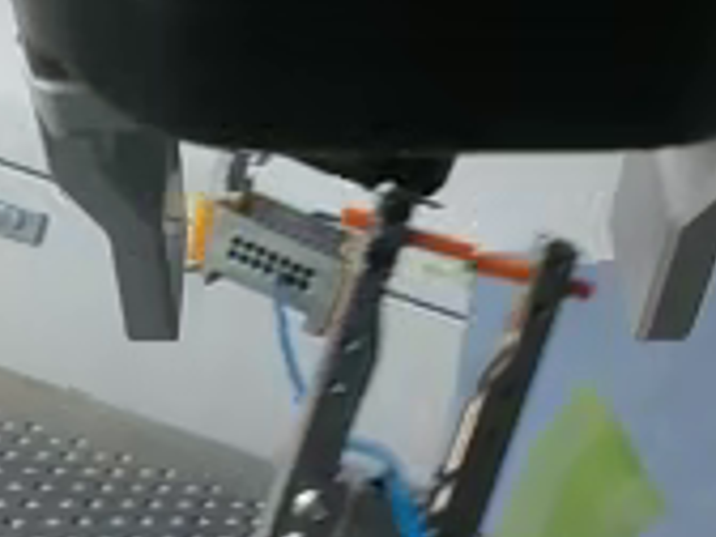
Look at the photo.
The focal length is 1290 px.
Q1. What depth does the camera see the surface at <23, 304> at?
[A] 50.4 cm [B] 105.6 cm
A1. [B]

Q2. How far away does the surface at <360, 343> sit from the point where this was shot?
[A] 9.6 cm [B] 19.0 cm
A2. [B]

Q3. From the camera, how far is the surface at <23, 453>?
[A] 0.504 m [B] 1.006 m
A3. [A]

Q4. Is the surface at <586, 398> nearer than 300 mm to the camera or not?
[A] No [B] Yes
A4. [A]

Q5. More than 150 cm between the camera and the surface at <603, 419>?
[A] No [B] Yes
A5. [A]

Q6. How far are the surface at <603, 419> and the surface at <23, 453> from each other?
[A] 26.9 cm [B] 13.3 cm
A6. [A]

